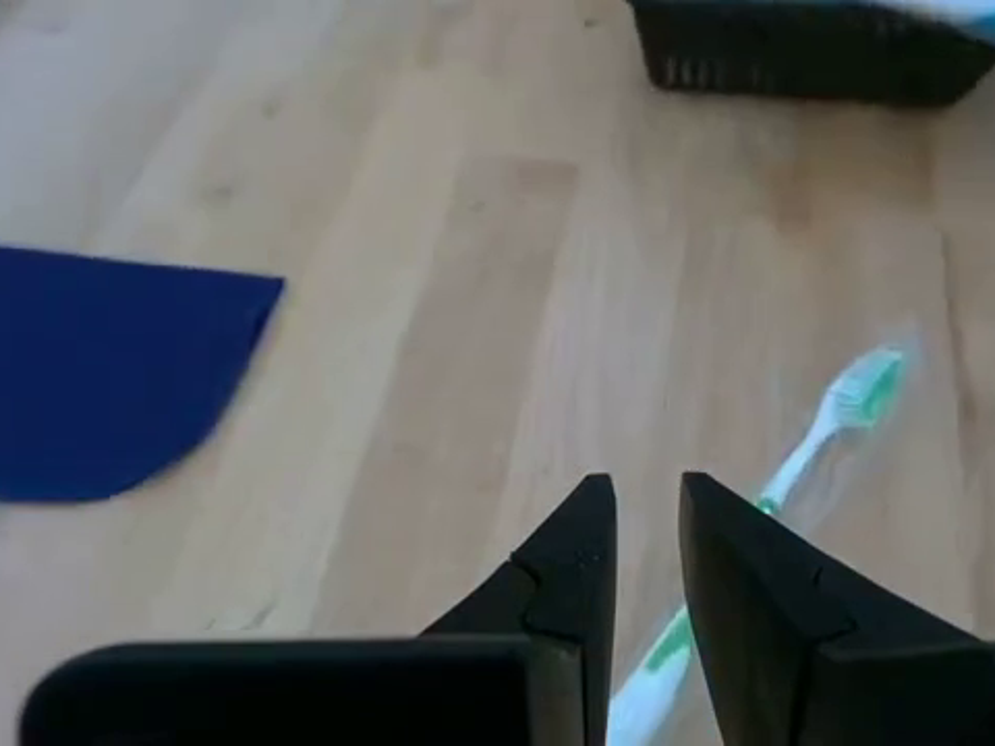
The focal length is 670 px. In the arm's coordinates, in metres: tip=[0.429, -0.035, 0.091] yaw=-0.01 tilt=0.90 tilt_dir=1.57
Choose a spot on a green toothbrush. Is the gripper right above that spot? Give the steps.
Green toothbrush: at (861, 394)
Where the gripper would land: (623, 622)
Offset right in the picture ≈ 0.080 m
Offset up in the picture ≈ 0.069 m
Picture right, in the arm's axes = (cos(yaw), sin(yaw)) = (cos(-0.01), sin(-0.01)) = (1.000, -0.010)
Picture up, in the arm's axes = (-sin(yaw), cos(yaw)) = (0.010, 1.000)
Move = offset right · picture right + offset up · picture up = 0.080 · (1.000, -0.010) + 0.069 · (0.010, 1.000) = (0.081, 0.068) m
Goal = tip + move = (0.429, -0.035) + (0.081, 0.068) = (0.510, 0.033) m
Distance to move = √(0.081² + 0.068²) = 0.106 m
Lined up (within 0.02 m)? 0.106 ≥ 0.02, so no
